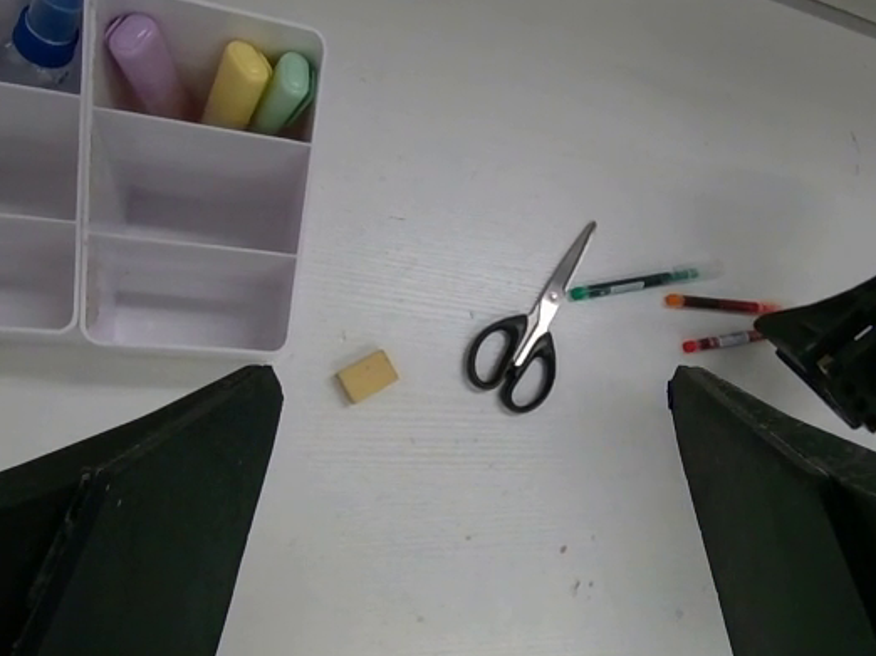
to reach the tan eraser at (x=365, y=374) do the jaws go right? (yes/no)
no
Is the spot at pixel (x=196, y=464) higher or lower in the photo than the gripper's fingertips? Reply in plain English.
The spot at pixel (x=196, y=464) is lower in the photo.
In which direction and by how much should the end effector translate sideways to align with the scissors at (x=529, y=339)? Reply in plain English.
The horizontal offset in the image from the tool tip to the scissors at (x=529, y=339) is 2.7 centimeters right.
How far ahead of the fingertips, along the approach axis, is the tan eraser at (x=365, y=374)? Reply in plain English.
For the fingertips to be even with the tan eraser at (x=365, y=374), the arm must advance 14.3 centimeters.
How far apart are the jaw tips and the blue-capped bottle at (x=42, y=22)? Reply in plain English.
Straight-line range from the fingertips to the blue-capped bottle at (x=42, y=22): 26.4 centimeters.
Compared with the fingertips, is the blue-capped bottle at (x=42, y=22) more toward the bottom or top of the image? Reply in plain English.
The blue-capped bottle at (x=42, y=22) is closer to the top edge than the fingertips.
